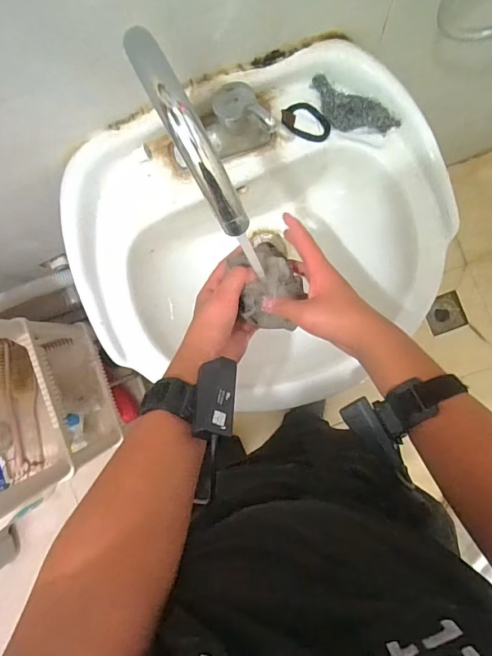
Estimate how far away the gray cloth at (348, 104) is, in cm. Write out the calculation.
Edge pixels: (310, 83), (400, 125)
True size ≈ 12.0 cm
Size in pixels = √((400 - 310)² + (125 - 83)²) = 99 px
Focal length ≈ 440 px
Distance = focal length × true size / size in pixels = 440 × 12.0 / 99 = 53.3 cm
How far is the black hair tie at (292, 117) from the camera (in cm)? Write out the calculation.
Edge pixels: (285, 108), (327, 139)
True size ≈ 6.5 cm
Size in pixels = √((327 - 285)² + (139 - 108)²) = 52 px
Distance = focal length × true size / size in pixels = 440 × 6.5 / 52 = 55.0 cm
